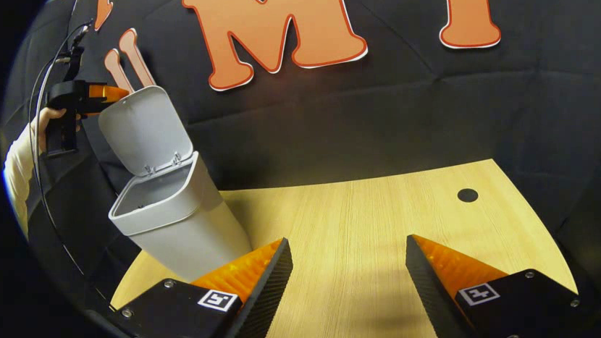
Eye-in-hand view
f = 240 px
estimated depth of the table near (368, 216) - 52.8 cm
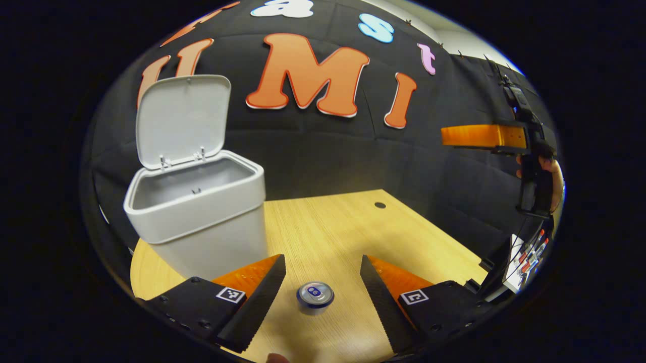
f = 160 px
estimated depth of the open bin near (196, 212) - 14.6 cm
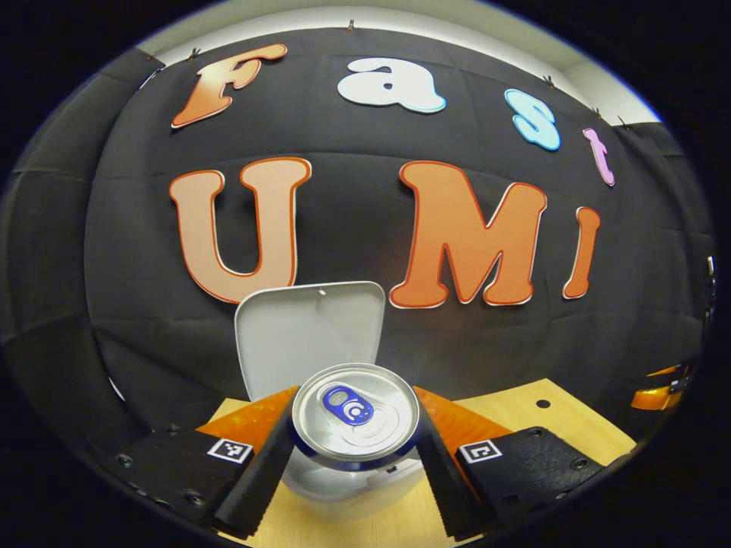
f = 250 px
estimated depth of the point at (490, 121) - 39.5 cm
